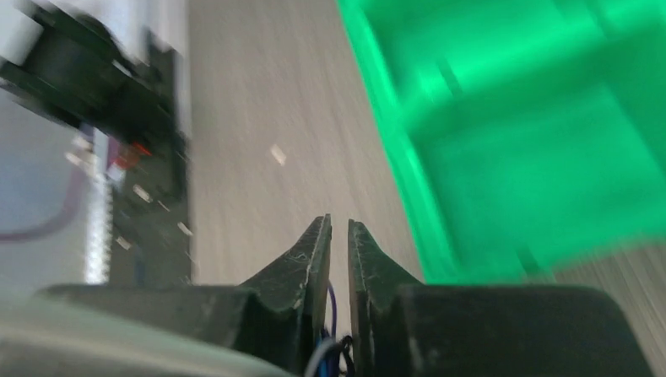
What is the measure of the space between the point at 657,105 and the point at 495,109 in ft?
0.31

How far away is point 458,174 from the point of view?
0.898ft

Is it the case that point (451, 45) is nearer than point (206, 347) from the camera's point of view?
No

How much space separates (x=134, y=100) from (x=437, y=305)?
39.2 cm

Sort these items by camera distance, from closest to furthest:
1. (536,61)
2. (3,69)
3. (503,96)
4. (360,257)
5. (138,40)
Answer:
(360,257)
(536,61)
(503,96)
(3,69)
(138,40)

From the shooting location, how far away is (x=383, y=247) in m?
0.28

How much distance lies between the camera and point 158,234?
0.36 metres

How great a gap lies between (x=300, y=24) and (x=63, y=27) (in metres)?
0.20

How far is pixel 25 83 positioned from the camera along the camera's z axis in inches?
10.76

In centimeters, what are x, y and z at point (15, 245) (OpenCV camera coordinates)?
(-36.6, 6.6, 43.0)

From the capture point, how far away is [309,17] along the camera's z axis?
37.8 centimetres

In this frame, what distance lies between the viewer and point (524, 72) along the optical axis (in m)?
0.22

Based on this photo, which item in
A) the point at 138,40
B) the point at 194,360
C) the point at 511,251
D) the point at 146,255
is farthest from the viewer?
the point at 138,40

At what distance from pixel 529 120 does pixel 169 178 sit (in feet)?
1.07

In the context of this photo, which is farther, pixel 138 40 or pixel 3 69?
pixel 138 40

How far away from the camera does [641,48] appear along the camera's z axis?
212 mm

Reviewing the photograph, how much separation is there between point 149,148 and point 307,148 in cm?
17.8

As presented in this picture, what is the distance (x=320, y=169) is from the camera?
321 mm

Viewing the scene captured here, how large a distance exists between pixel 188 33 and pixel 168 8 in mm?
62

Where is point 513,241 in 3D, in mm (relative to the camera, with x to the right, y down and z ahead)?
(125, 37, 247)

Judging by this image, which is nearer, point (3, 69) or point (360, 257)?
point (360, 257)

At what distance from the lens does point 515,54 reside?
20.6cm

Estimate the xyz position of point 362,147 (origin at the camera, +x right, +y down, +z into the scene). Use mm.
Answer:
(26, -35, 312)
